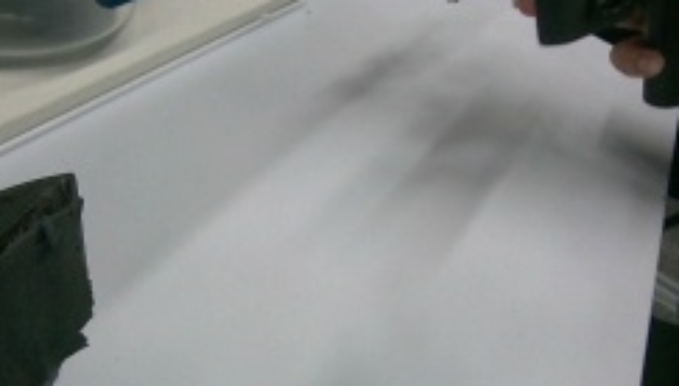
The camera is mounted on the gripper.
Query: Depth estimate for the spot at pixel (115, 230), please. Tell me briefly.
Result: 9.3 inches from the camera.
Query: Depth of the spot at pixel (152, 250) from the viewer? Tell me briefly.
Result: Roughly 9.2 inches from the viewpoint.
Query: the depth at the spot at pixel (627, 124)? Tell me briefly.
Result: That's 17.0 inches.
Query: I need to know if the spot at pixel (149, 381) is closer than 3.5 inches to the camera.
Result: No.
